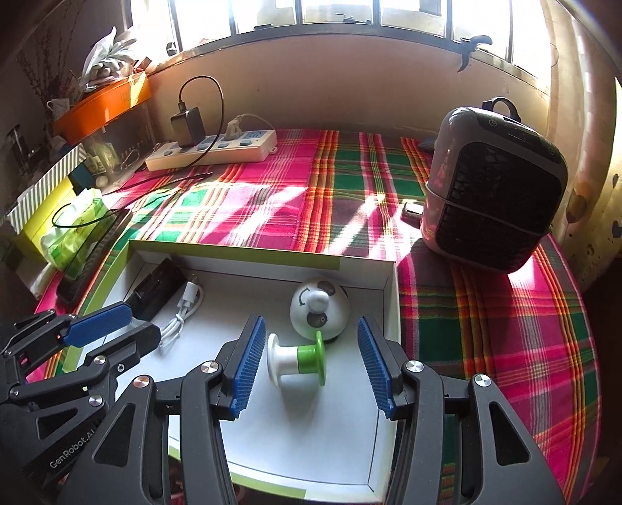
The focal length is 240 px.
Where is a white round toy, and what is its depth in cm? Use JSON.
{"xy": [320, 305], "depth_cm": 14.7}
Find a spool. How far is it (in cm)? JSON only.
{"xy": [294, 360], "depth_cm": 12.4}
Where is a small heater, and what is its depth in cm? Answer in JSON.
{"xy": [495, 186], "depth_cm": 12.1}
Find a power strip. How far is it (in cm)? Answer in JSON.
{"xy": [253, 146], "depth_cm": 31.0}
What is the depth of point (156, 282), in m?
0.17
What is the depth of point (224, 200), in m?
0.27
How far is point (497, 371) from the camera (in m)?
0.12
